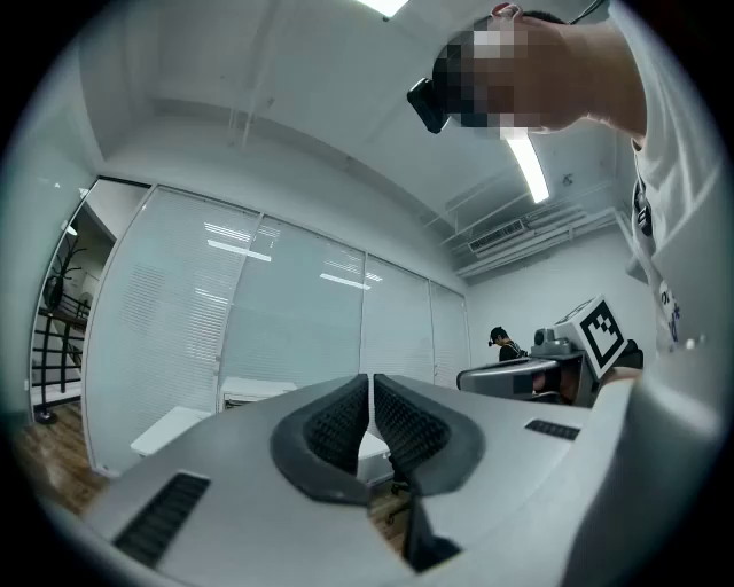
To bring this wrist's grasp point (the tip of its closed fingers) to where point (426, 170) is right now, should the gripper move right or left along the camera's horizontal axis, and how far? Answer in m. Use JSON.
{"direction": "right", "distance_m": 0.715}

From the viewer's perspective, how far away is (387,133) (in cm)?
147.9

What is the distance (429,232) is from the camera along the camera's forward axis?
2734 mm

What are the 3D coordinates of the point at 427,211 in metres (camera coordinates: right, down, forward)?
(0.954, -1.291, 2.542)

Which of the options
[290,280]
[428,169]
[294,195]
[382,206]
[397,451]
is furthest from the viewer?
[382,206]

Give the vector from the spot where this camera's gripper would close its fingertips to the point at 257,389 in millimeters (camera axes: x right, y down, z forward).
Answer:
(-575, 450, 623)

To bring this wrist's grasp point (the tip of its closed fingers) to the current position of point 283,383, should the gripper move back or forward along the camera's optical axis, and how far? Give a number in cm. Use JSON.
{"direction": "forward", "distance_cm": 85.1}

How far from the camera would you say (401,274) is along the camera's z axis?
2.035 meters

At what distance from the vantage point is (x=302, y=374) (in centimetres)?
114.3

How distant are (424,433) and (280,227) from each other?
5.411ft

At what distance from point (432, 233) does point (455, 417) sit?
3128 mm

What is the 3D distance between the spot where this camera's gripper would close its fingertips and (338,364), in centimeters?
133.8

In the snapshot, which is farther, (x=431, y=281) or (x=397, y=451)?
(x=431, y=281)

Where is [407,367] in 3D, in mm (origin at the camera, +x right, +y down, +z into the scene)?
(418, 789, 1690)

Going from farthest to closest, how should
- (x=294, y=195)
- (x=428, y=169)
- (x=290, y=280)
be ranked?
(x=428, y=169) > (x=294, y=195) > (x=290, y=280)

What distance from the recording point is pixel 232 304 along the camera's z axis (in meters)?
1.012

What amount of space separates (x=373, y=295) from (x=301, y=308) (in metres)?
0.715

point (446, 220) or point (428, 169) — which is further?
point (446, 220)

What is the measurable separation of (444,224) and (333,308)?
2395 millimetres

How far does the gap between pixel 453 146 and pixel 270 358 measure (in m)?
2.734

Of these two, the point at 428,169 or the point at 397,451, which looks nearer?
the point at 397,451

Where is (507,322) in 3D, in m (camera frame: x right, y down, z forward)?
(2.172, 0.480, 2.236)

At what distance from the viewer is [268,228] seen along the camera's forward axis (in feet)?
4.289

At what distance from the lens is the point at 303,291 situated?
1.336 metres

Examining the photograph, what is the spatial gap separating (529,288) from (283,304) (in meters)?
3.265

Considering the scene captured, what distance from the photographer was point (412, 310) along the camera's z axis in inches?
77.31

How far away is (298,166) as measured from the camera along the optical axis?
1.623 m
